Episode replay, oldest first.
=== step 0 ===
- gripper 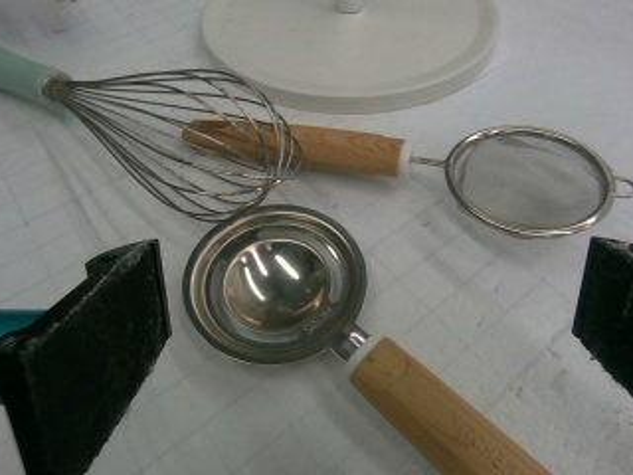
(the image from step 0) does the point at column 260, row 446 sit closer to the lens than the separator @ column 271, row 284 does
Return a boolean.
True

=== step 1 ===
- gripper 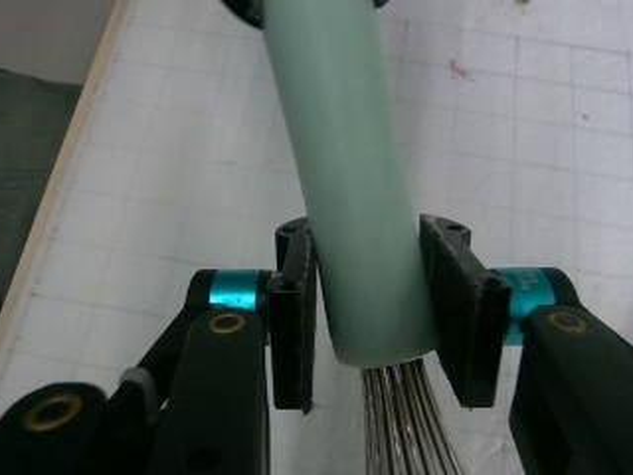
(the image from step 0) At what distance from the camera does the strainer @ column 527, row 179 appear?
Depth: 8.1 inches.

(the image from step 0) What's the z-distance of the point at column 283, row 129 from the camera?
The point at column 283, row 129 sits about 8.3 inches away.

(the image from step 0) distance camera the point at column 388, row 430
It's about 5.7 inches away.

